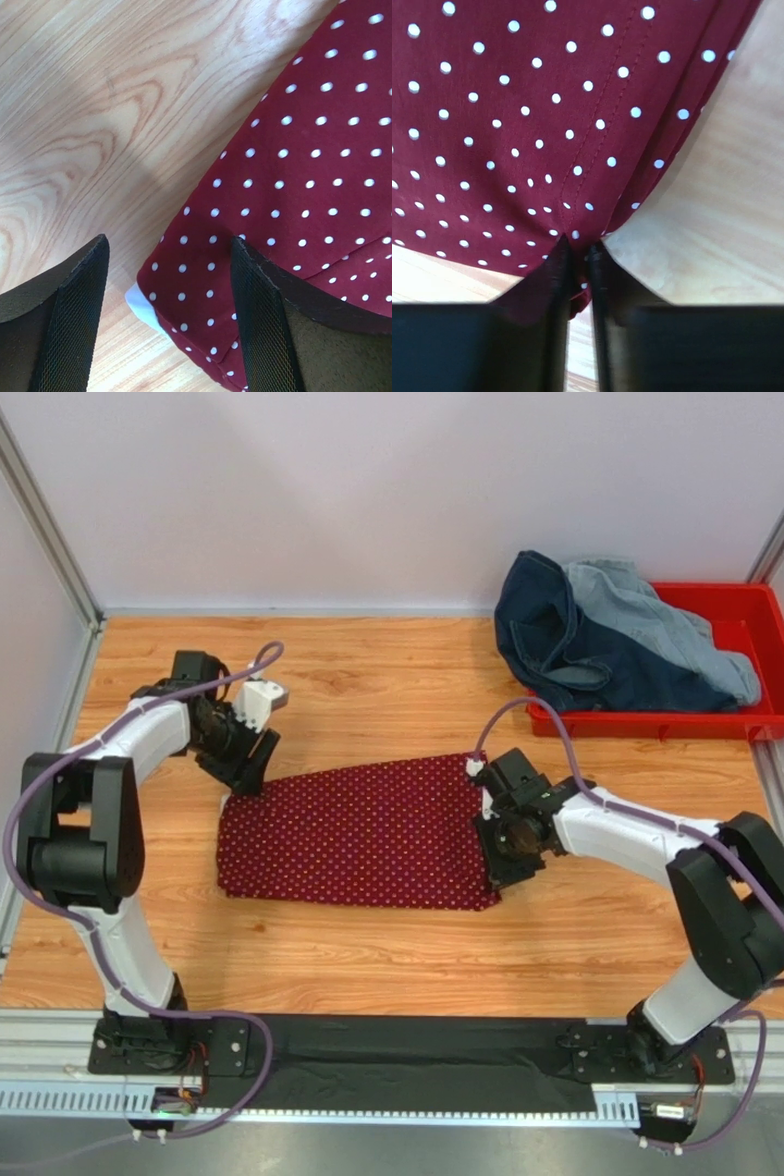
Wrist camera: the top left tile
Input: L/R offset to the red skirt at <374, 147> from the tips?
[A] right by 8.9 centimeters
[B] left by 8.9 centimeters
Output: A
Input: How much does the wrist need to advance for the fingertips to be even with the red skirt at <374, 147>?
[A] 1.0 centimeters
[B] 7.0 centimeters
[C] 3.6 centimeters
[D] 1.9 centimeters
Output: C
